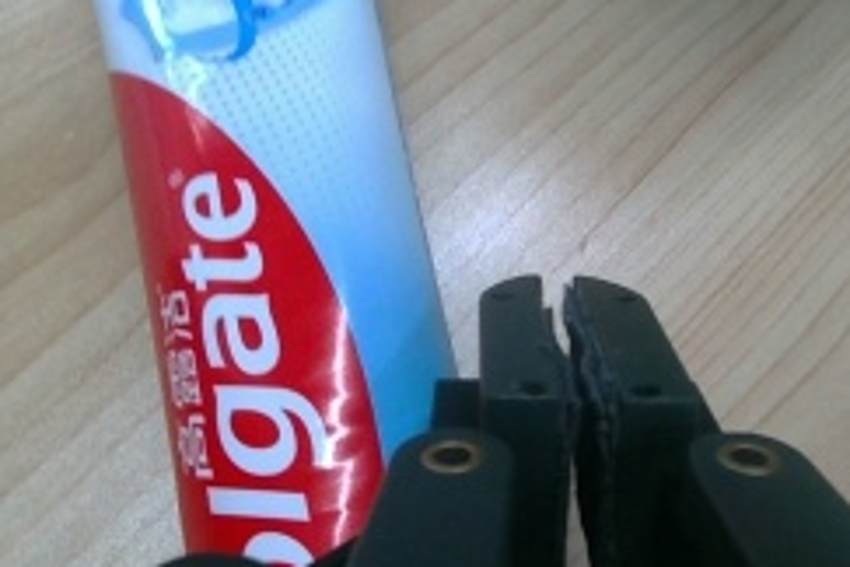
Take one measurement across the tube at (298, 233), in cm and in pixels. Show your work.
Actual size: about 4.0 cm
Opposite edges: (143, 261), (418, 213)
Apparent size = sqrt((418 - 143)^2 + (261 - 213)^2) = 279 px
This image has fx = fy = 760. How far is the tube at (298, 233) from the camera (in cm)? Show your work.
Distance from the camera = focal length * actual size / apparent size = 760 * 4.0 / 279 = 10.9 cm
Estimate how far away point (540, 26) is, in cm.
15.3
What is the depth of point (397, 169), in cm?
11.6
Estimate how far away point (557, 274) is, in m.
0.136
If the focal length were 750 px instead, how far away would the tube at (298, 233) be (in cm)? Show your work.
Distance from the camera = focal length * actual size / apparent size = 750 * 4.0 / 279 = 10.8 cm
